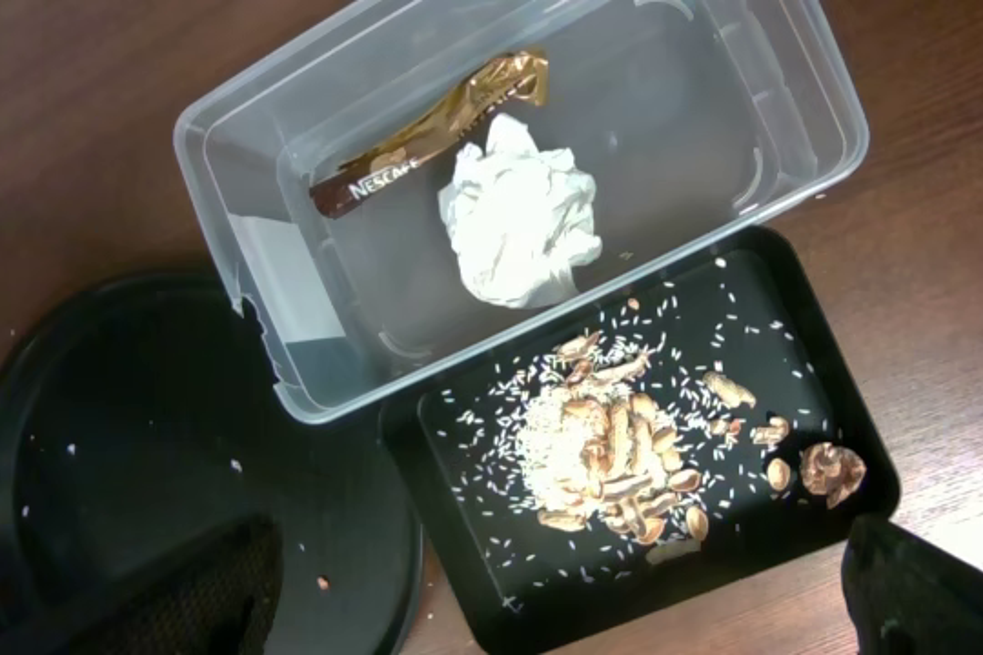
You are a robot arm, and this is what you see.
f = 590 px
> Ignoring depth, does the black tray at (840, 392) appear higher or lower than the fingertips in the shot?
Higher
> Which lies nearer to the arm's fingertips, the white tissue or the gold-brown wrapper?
The white tissue
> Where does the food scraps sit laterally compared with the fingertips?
Right 2.4cm
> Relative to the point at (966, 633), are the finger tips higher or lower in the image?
Higher
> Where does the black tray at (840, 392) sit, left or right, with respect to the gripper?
Right
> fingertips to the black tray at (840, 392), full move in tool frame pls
Right 16.8cm, down 11.2cm and forward 23.6cm
